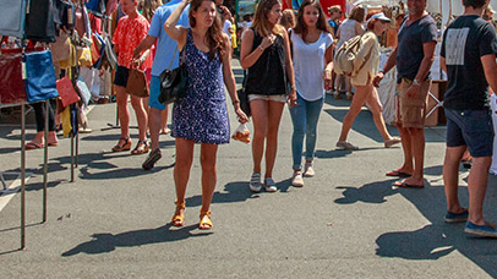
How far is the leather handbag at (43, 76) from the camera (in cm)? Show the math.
Edges: (36, 51), (43, 101)
Actual span ≈ 36.9 cm
Span in pixels = √((43 − 36)² + (101 − 51)²) = 50 px
Focal length ≈ 730 px
Depth = focal length × actual span ÷ span in pixels = 730 × 36.9 ÷ 50 = 538.7 cm
